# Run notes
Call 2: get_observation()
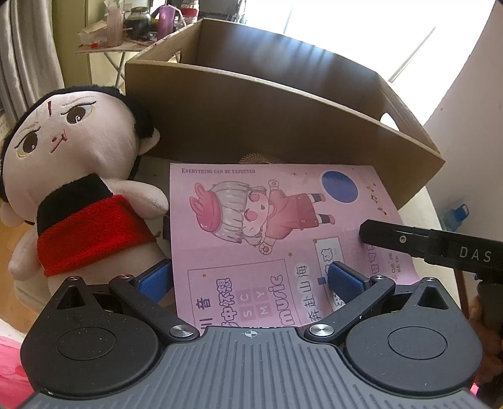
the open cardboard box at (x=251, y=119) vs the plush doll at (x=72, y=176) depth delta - 81 mm
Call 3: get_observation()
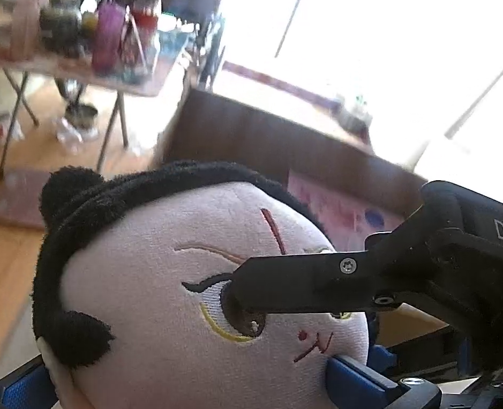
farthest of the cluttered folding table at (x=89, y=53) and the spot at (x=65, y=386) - the cluttered folding table at (x=89, y=53)
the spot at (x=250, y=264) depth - 124 mm
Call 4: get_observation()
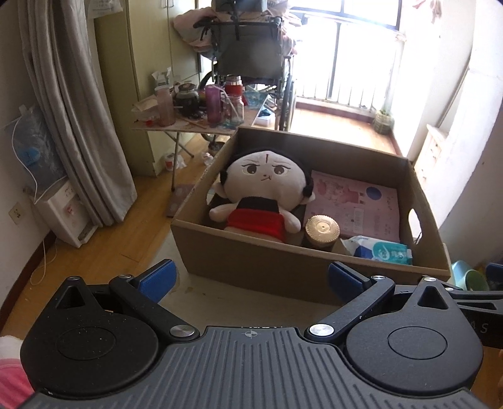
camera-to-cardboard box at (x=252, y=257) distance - 276 mm
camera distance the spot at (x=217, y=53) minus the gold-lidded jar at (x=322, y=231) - 893 mm
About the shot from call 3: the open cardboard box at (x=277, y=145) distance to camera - 537 mm
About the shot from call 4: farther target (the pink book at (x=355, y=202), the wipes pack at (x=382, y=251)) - the pink book
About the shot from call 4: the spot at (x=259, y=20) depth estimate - 955 mm
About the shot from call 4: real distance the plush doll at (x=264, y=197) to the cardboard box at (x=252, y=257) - 115 mm
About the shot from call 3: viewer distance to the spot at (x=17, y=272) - 900 mm
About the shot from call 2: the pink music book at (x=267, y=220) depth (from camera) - 153 mm
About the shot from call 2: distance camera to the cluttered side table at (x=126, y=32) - 645 mm
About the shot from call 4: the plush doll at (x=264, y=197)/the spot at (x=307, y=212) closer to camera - the plush doll at (x=264, y=197)
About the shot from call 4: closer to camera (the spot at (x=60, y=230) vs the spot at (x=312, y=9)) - the spot at (x=60, y=230)
